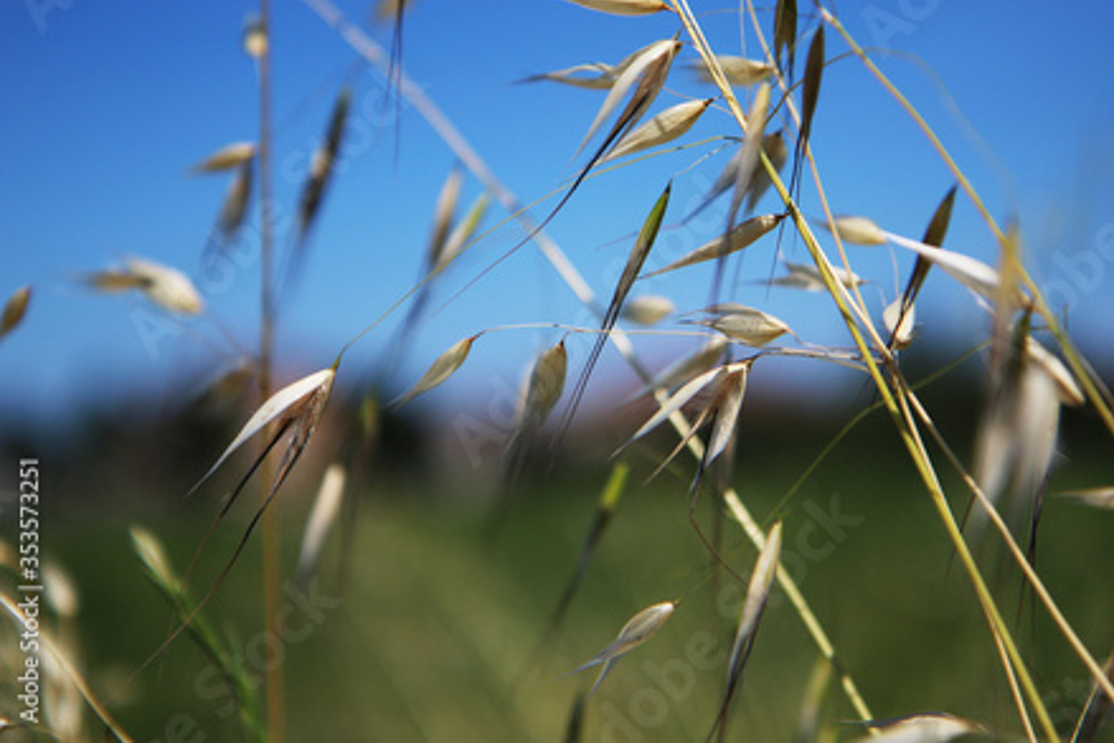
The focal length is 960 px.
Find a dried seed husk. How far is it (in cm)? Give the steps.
Position in the image: (749, 617)
Endpoints: (711, 736), (780, 521)
Size in the image = sqrt((780 - 711)^2 + (736 - 521)^2) = 226 px
Physical size ≈ 2.8 cm
Depth = focal length * physical size / size in the image = 960 * 2.8 / 226 = 11.9 cm
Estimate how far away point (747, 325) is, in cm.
12.8
